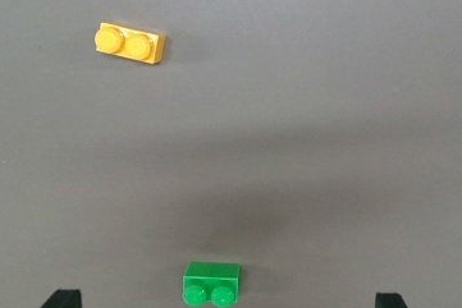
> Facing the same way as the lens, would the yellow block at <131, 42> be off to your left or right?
Left.
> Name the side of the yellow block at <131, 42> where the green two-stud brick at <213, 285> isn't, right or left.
Left.
